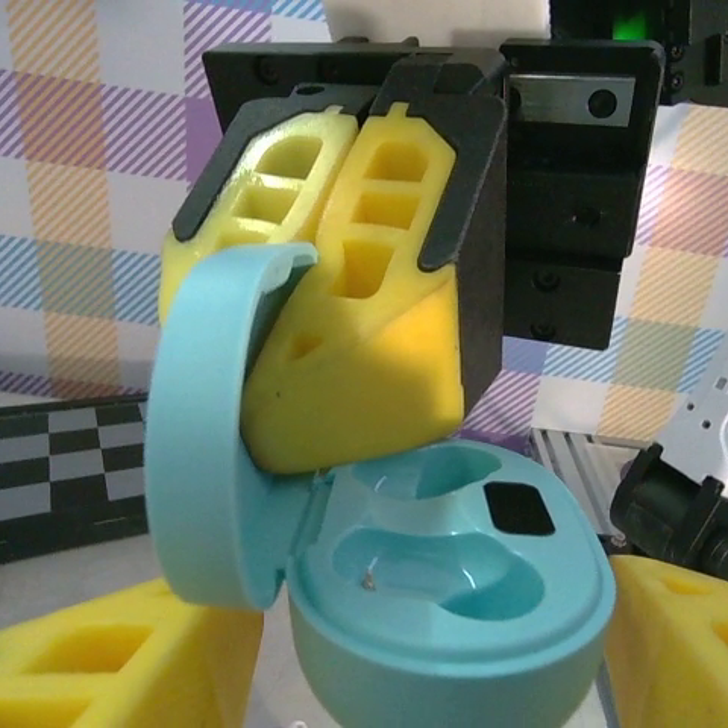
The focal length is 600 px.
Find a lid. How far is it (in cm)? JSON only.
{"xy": [216, 507], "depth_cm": 5.8}
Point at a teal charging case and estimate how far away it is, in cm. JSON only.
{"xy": [445, 569], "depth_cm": 7.3}
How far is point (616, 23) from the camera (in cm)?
20.0
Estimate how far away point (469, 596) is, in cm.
7.1
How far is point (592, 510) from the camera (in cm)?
62.0
